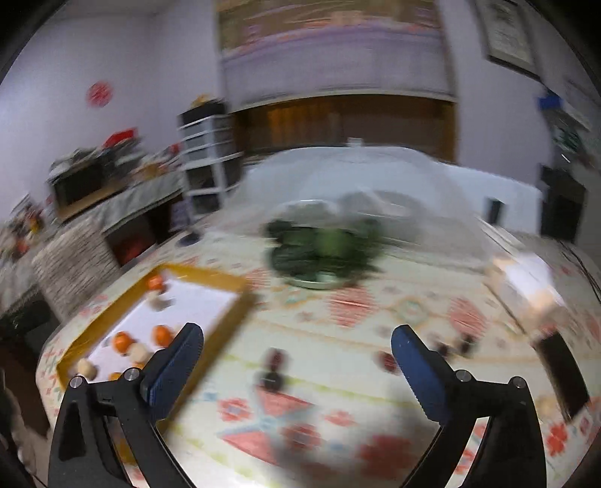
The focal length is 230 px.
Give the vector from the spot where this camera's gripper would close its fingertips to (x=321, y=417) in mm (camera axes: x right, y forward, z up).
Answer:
(24, 64, -123)

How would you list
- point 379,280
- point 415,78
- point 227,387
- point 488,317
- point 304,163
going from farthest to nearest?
point 415,78, point 304,163, point 379,280, point 488,317, point 227,387

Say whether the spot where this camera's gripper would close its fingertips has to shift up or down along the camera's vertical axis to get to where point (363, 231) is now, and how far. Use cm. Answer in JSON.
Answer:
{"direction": "up", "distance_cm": 8.6}

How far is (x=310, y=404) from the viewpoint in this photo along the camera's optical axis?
0.21m

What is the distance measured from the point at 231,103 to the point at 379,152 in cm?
140.3

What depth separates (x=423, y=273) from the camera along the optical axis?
370mm

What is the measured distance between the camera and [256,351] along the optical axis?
276 mm

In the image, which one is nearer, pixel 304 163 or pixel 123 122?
pixel 304 163

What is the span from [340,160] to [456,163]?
104.8 centimetres

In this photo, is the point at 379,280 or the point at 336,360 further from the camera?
the point at 379,280

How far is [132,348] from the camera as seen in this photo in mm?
238

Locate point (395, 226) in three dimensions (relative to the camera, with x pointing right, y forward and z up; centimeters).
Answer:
(18.3, 39.9, 6.1)

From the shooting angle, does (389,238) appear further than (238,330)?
Yes

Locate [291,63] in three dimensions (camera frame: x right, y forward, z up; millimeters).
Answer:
(-36, 1059, 1227)

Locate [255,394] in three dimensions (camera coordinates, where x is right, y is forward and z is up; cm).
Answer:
(-4.6, 22.3, -15.1)

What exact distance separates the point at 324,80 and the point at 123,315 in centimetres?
146.9

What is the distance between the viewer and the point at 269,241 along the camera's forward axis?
53.1 cm

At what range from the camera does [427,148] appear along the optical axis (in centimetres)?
116.0

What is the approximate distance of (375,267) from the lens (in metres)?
0.40

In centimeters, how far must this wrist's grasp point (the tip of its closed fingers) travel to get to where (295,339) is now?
17.4

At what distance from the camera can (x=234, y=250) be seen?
51.8cm

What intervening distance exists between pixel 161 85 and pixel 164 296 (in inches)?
86.51

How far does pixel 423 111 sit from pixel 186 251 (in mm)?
1466

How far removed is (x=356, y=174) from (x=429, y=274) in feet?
0.94

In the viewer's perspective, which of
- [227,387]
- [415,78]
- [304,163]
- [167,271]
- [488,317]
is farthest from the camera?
[415,78]

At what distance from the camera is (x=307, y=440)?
6.78 inches

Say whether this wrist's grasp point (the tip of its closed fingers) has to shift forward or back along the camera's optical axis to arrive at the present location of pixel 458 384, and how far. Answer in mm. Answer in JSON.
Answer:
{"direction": "back", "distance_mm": 72}
